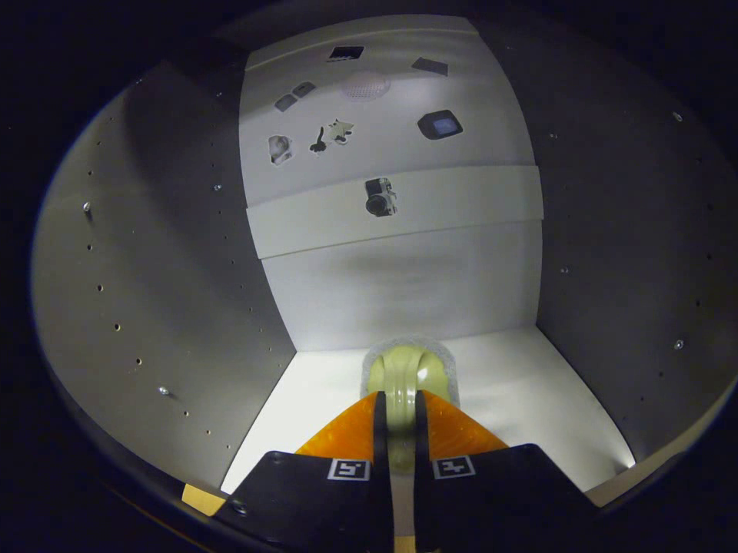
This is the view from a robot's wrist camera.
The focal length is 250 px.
The camera's distance to the horizontal white rail at pixel (456, 203) comes out to two hundred forty-three millimetres.
The distance of the back wall at pixel (403, 284) from the horizontal white rail at pixel (456, 203) is about one hundred eighteen millimetres.
Out of the spot at (206, 310) and the back wall at pixel (403, 284), the one further from the camera is the back wall at pixel (403, 284).
Along the camera's viewing axis, the spot at (583, 170) is one hundred thirty-five millimetres out.
In the depth comparison of the spot at (583, 218) and the spot at (567, 313), the closer one is the spot at (583, 218).
The spot at (377, 165) appears at a camera distance of two hundred fifty-two millimetres.
The distance from the camera to the spot at (439, 153) is two hundred thirty-six millimetres.
